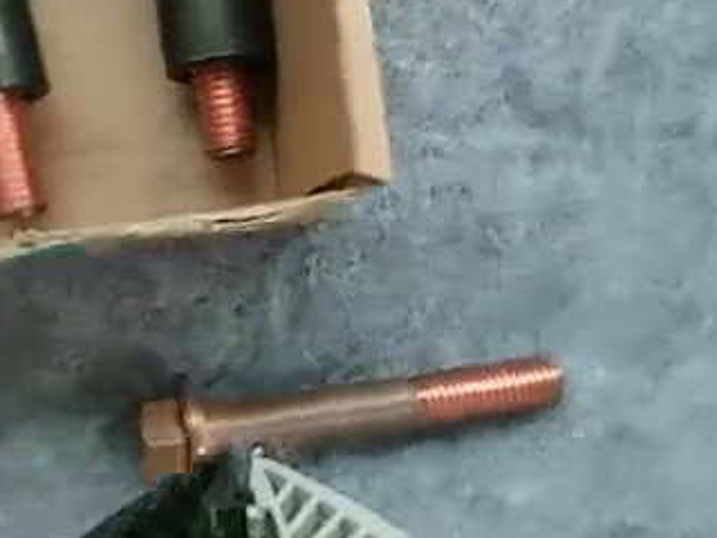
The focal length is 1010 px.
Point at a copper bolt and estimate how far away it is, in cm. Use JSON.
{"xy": [189, 431], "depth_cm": 16.2}
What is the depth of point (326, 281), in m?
0.179
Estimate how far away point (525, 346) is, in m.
0.184
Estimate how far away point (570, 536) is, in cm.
18.5
